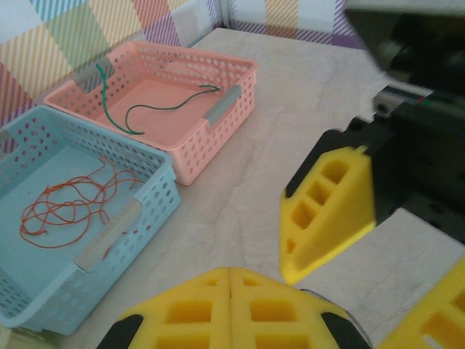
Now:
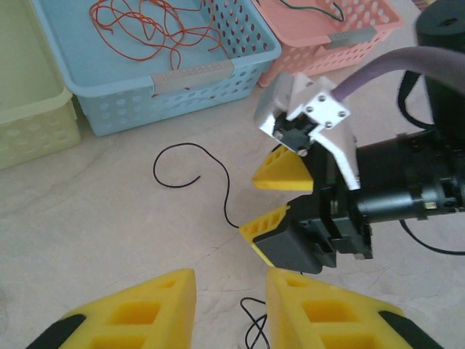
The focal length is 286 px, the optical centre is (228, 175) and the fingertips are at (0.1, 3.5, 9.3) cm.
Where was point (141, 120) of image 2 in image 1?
[99, 293]
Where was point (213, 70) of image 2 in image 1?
[123, 217]
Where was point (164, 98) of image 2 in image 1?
[103, 263]
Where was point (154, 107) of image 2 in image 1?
[102, 275]
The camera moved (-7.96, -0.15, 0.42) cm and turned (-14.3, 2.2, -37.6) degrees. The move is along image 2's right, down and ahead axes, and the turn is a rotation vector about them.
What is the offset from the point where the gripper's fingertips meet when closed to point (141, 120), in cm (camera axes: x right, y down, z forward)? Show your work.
Match in image 1: (99, 293)
Lens distortion: small
Corrected for the turn = (99, 293) rotated by (14.3, -2.2, 37.6) degrees = (68, 119)
Disparity in x = 68 - 141 = -73 px
Pixels from centre = 68 - 228 = -160 px
Depth = (focal length × move right - pixels from centre × move ahead) / disparity = (286 × (-7.96) - (-160) × 0.42) / (-73) = (-2276.56 - (-67.2)) / (-73) = -2209.36 / (-73) = 30.3 cm
Right of the camera = (x - centre x) × depth / focal length = (141 - 228) × 30.3 / 286 = -9.2 cm
Down from the camera = (y - centre y) × depth / focal length = (120 - 175) × 30.3 / 286 = -5.8 cm
From the fingertips = (right, down, depth) - fingertips = (-9.2, -5.8, 30.3) - (0.1, 3.5, 9.3) = (-9.3, -9.3, 21.0) cm
Between the fingers? no
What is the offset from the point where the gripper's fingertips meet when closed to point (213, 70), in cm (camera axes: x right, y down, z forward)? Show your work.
Match in image 1: (123, 217)
Lens distortion: small
Corrected for the turn = (123, 217) rotated by (14.3, -2.2, 37.6) degrees = (128, 71)
Disparity in x = 128 - 213 = -85 px
Pixels from centre = 128 - 228 = -100 px
Depth = (focal length × move right - pixels from centre × move ahead) / disparity = (286 × (-7.96) - (-100) × 0.42) / (-85) = (-2276.56 - (-42)) / (-85) = -2234.56 / (-85) = 26.3 cm
Right of the camera = (x - centre x) × depth / focal length = (213 - 228) × 26.3 / 286 = -1.4 cm
Down from the camera = (y - centre y) × depth / focal length = (70 - 175) × 26.3 / 286 = -9.7 cm
From the fingertips = (right, down, depth) - fingertips = (-1.4, -9.7, 26.3) - (0.1, 3.5, 9.3) = (-1.5, -13.2, 17.0) cm
Between the fingers? no
